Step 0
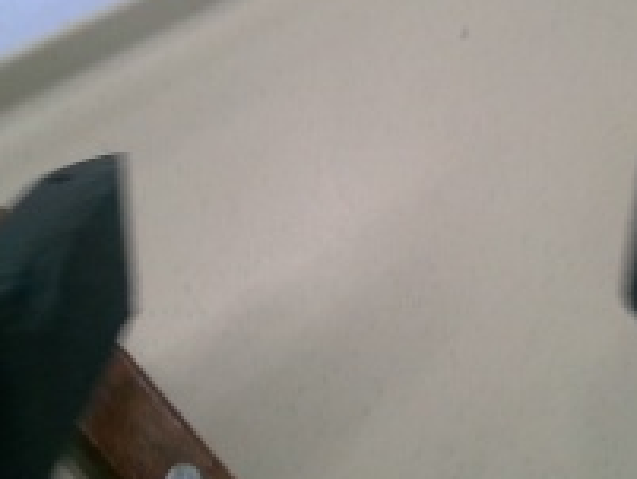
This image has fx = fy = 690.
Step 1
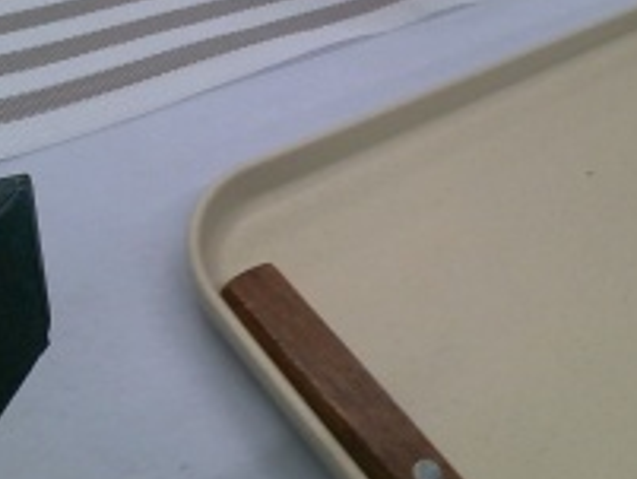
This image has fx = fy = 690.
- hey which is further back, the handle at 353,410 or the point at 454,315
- the point at 454,315
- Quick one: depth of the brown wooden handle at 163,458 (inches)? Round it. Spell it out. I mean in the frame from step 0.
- four inches
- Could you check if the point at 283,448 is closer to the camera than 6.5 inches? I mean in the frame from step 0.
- yes
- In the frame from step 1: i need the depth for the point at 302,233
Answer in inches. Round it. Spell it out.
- eight inches
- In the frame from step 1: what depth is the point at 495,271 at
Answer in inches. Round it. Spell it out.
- eight inches
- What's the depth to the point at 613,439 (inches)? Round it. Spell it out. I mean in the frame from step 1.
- seven inches
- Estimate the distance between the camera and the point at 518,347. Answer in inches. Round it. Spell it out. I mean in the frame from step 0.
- six inches
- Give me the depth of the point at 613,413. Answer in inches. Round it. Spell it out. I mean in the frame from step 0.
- six inches
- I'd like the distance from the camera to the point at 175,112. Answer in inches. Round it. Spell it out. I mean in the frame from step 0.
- six inches
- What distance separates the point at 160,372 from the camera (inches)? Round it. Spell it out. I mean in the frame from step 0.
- five inches
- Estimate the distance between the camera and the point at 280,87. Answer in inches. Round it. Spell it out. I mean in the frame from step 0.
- seven inches
